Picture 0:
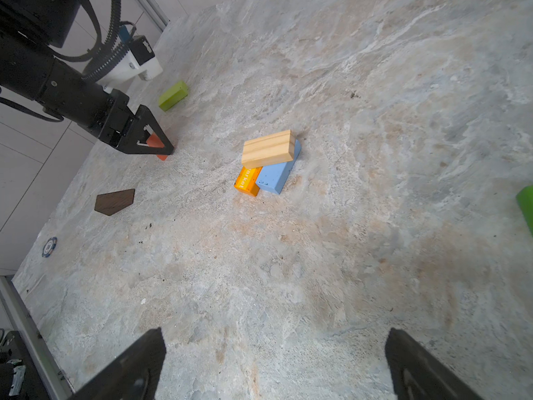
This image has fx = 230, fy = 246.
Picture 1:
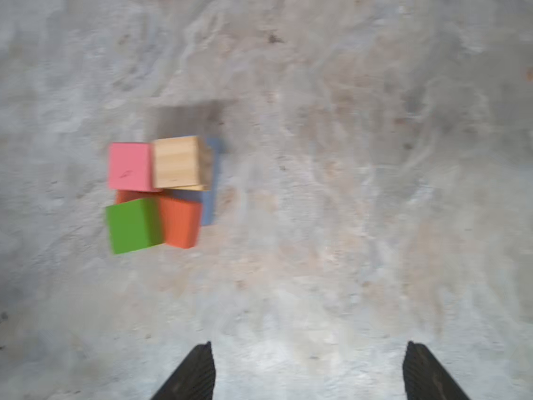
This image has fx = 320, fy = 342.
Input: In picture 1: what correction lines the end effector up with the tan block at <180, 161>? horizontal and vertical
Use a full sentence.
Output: The in-plane displacement between the gripper axis and the tan block at <180, 161> amounts to 0.08 metres to the left and 0.01 metres up.
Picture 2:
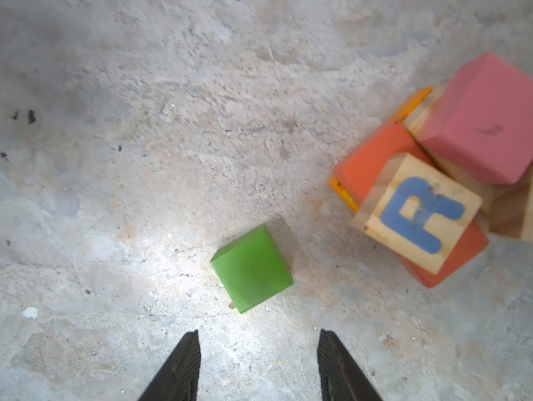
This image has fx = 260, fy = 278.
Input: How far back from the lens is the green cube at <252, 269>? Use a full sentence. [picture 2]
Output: Along the camera's viewing axis, the green cube at <252, 269> is 0.13 metres out.
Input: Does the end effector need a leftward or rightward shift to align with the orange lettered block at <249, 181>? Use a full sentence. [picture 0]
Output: To line up with the orange lettered block at <249, 181>, the gripper must shift left.
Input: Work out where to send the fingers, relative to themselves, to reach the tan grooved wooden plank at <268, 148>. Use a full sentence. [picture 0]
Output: In the tool frame, the tan grooved wooden plank at <268, 148> is offset from the fingertips by 0.00 metres to the left, 0.03 metres up and 0.19 metres forward.
